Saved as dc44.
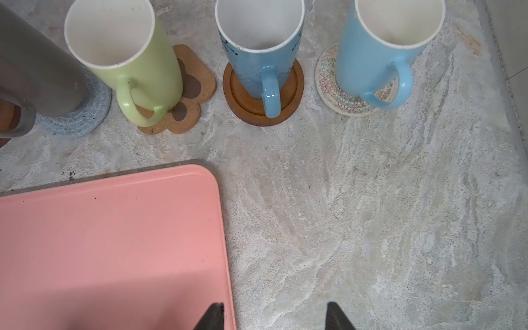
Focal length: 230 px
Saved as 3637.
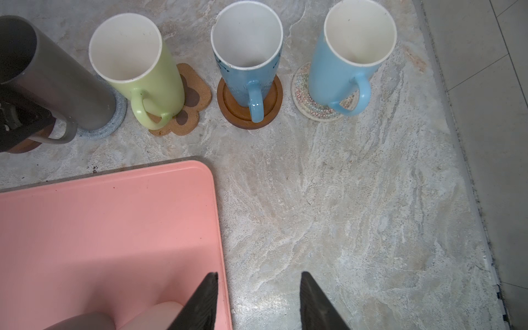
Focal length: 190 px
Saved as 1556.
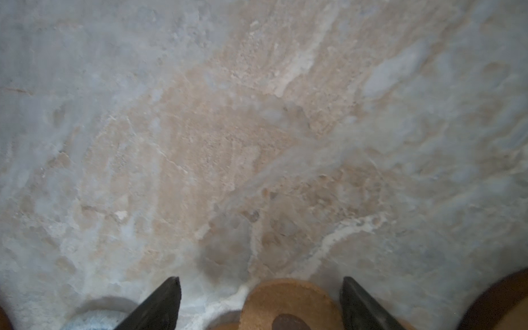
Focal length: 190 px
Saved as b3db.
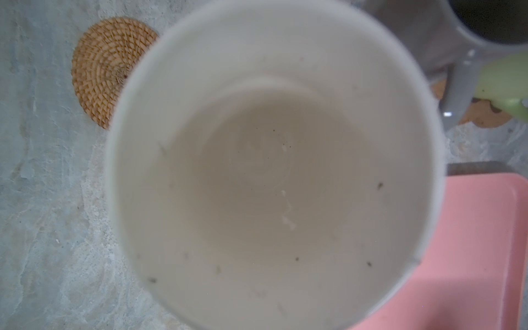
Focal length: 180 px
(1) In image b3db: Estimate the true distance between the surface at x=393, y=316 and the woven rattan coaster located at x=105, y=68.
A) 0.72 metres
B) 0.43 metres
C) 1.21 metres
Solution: B) 0.43 metres
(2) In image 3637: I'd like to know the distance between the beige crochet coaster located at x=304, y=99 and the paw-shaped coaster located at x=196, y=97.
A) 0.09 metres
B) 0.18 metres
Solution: B) 0.18 metres
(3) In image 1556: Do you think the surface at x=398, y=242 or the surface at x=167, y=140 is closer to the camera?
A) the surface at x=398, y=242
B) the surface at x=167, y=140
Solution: A) the surface at x=398, y=242
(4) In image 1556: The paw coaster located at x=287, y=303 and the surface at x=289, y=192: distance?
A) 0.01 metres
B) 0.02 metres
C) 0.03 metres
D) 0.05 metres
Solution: D) 0.05 metres
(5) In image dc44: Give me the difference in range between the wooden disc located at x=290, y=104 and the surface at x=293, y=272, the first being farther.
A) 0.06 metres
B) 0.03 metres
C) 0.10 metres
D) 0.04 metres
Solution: D) 0.04 metres
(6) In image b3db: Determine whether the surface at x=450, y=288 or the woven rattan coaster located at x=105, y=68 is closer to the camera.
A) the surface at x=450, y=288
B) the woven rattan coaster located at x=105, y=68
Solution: B) the woven rattan coaster located at x=105, y=68
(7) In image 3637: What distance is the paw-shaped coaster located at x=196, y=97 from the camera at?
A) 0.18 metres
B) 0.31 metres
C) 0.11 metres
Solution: B) 0.31 metres
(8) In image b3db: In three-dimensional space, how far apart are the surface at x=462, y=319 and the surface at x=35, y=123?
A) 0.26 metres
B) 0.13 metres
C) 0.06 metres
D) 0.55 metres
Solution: D) 0.55 metres
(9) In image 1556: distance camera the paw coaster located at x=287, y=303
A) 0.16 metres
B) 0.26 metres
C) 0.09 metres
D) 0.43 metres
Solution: C) 0.09 metres
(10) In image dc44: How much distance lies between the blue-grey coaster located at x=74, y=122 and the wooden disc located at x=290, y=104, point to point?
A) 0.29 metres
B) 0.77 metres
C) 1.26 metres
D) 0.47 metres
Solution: A) 0.29 metres
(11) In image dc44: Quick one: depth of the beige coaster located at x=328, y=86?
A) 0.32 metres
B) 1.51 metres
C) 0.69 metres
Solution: A) 0.32 metres
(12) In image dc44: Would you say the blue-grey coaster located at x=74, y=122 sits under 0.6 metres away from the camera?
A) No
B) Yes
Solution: B) Yes
